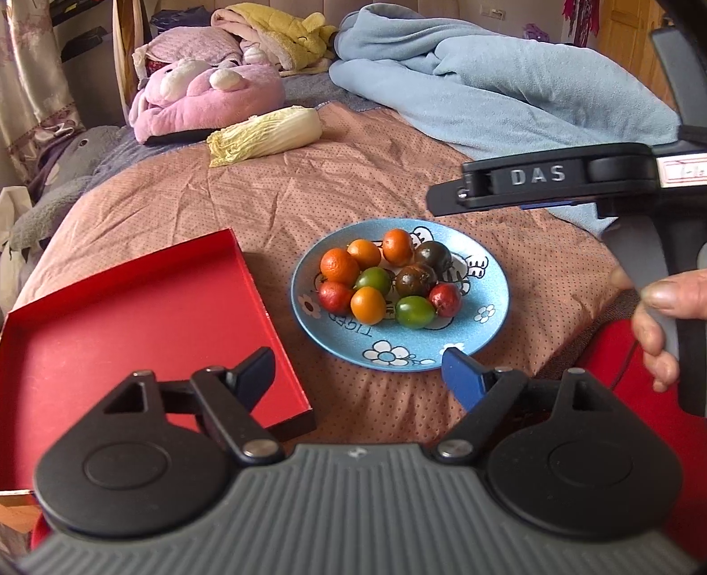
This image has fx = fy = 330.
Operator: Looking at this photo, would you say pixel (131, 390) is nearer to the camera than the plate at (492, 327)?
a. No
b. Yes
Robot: b
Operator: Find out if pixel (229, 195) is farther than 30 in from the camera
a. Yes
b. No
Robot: b
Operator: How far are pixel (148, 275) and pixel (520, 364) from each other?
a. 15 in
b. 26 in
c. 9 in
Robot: a
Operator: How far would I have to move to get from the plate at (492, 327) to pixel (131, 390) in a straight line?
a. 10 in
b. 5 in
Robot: a
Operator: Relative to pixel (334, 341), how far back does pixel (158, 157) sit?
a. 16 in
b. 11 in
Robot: b
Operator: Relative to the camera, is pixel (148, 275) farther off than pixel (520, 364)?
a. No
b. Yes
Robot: b
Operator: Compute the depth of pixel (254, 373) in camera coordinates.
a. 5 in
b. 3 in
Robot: a
